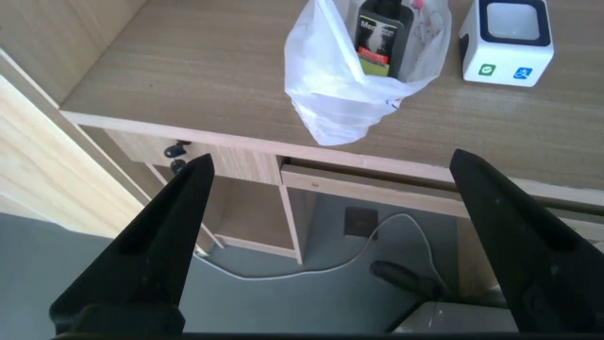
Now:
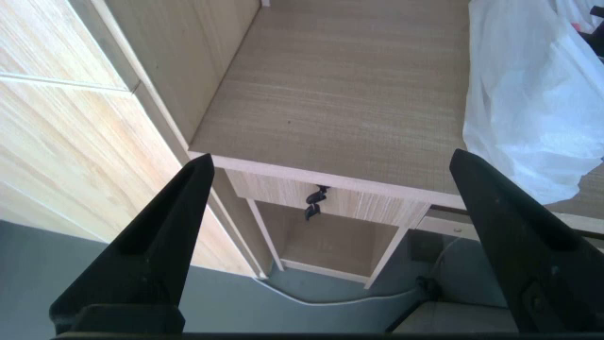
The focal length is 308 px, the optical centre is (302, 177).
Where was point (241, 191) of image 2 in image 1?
[130, 154]
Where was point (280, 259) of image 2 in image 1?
[214, 234]
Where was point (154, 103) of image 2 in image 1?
[5, 61]
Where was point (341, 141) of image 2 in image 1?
[190, 99]
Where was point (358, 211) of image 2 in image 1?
[227, 168]
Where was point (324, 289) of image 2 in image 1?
[260, 264]
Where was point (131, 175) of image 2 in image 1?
[22, 136]
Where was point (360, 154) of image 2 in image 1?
[204, 110]
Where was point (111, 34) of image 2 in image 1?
out of view
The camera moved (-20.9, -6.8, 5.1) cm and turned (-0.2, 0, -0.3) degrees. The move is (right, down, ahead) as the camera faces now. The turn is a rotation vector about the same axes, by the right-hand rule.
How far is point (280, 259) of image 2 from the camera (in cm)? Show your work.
In image 1: (214, 234)
Lens distortion: small
Without the rotation = (214, 234) rotated by (0.2, 0, 0.3) degrees = (214, 232)
Parallax in x = 214 − 280 = -66 px
Pixels from centre = 214 − 302 = -88 px
Depth = (focal length × move right − pixels from centre × move ahead) ÷ parallax = (308 × (-20.9) − (-88) × 5.1) ÷ (-66) = (-6437.2 − (-448.8)) ÷ (-66) = -5988.4 ÷ (-66) = 90.7 cm
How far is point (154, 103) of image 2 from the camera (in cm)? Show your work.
In image 1: (5, 61)
Lens distortion: small
Without the rotation = (5, 61) rotated by (0.2, 0, 0.3) degrees = (5, 58)
Parallax in x = 5 − 154 = -149 px
Pixels from centre = 5 − 302 = -297 px
Depth = (focal length × move right − pixels from centre × move ahead) ÷ parallax = (308 × (-20.9) − (-297) × 5.1) ÷ (-149) = (-6437.2 − (-1514.7)) ÷ (-149) = -4922.5 ÷ (-149) = 33.0 cm
